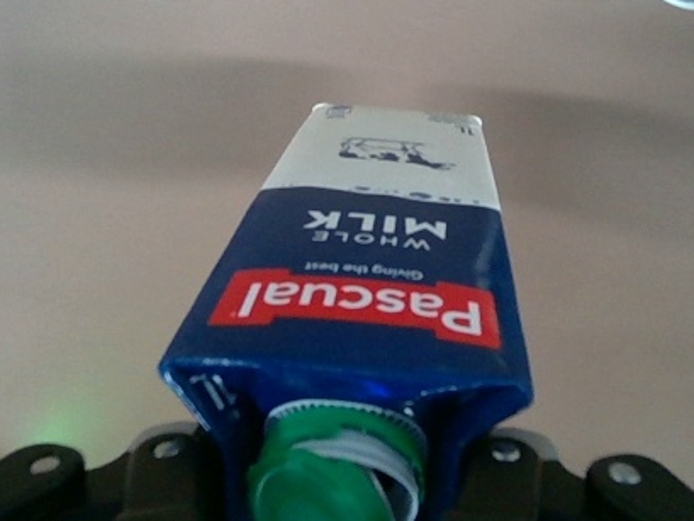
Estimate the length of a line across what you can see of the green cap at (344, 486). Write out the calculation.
Physical size ≈ 2.9 cm
Endpoints: (250, 486), (419, 486)
Size in pixels = 419 - 250 = 169 px
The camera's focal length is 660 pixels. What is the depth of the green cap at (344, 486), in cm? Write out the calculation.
Depth = focal length * physical size / size in pixels = 660 * 2.9 / 169 = 11.3 cm
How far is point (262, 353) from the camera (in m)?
0.113
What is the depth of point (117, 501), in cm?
10.7
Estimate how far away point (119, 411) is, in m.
0.567
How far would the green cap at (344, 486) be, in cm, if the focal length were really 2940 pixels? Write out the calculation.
Depth = focal length * physical size / size in pixels = 2940 * 2.9 / 169 = 50.4 cm
